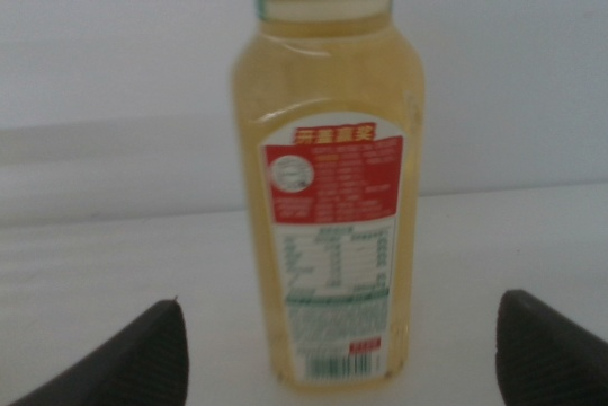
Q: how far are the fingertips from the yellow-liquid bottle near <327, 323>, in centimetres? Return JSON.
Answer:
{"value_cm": 7.0}
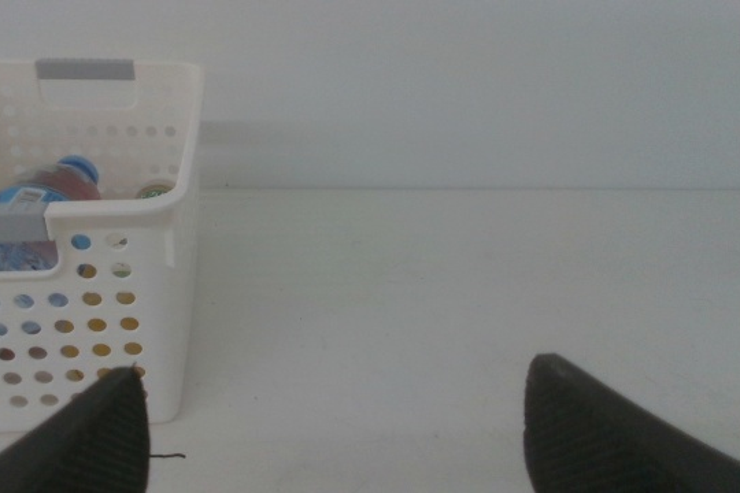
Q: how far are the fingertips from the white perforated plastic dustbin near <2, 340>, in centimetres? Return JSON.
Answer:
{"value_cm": 23.7}
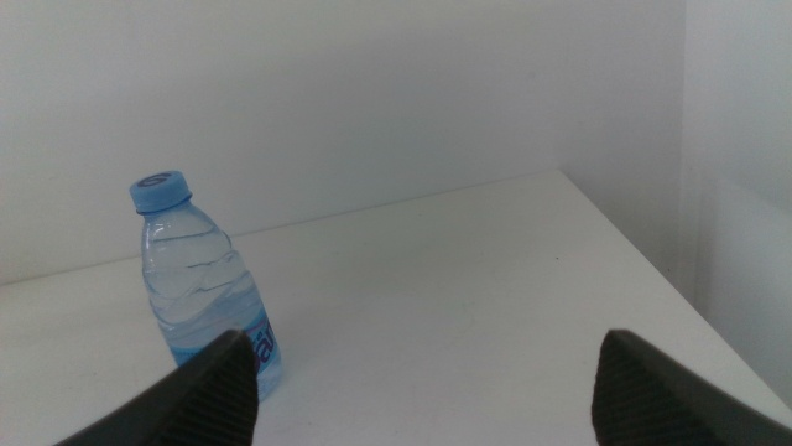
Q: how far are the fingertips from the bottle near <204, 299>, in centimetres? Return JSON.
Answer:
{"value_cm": 25.1}
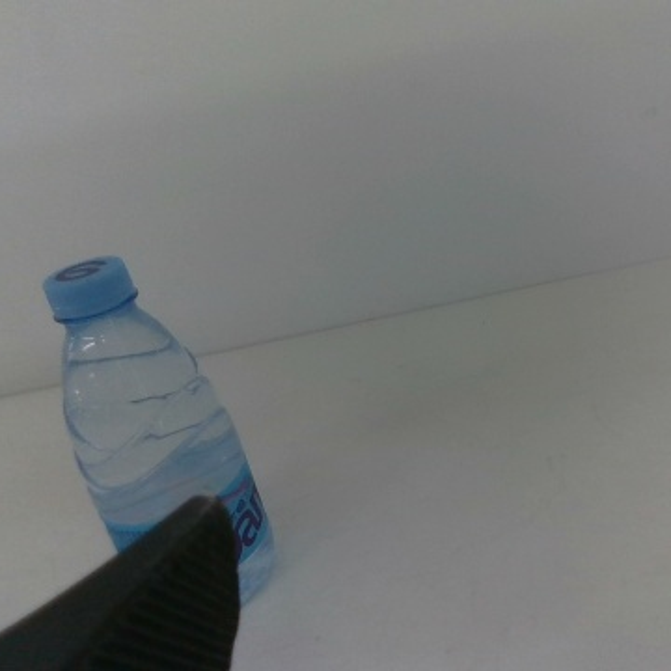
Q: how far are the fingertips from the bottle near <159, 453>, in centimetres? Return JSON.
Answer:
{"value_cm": 25.1}
